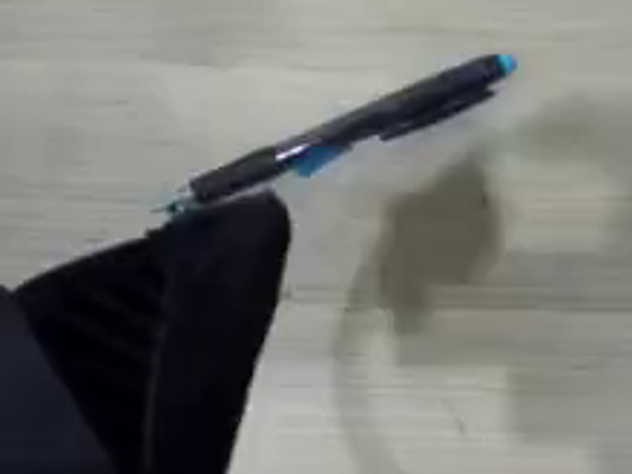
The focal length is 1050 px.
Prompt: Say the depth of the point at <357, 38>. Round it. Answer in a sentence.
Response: In camera coordinates, the point at <357, 38> has a depth of 0.41 m.

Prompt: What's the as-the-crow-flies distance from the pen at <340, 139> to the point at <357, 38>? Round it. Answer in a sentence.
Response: Measured point to point, the pen at <340, 139> and the point at <357, 38> are 0.04 m apart.

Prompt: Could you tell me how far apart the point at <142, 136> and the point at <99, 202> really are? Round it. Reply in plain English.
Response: Straight-line distance, the point at <142, 136> to the point at <99, 202>: 0.03 m.

